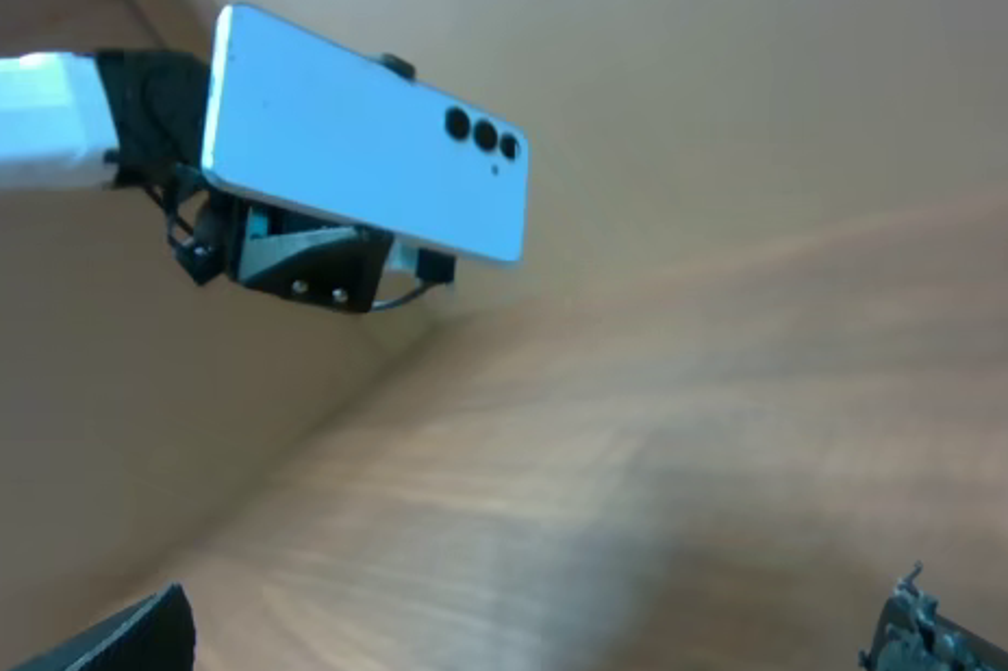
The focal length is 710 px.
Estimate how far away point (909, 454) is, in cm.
35.8
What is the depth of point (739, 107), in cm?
62.9
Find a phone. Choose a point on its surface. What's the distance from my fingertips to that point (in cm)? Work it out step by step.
Where the fingertips would meet: pixel (532, 630), depth ≈ 9.5 cm
Phone: pixel (346, 144), depth ≈ 28.0 cm
Forward = object depth − fingertip depth = 28.0 − 9.5 = 18.5 cm
Right of the fingertips ≈ -7.4 cm
Down from the fingertips ≈ -12.5 cm
Distance = √(forward² + right² + down²) = √(18.5² + (-7.4)² + (-12.5)²) = 23.5 cm
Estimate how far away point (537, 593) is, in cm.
42.6
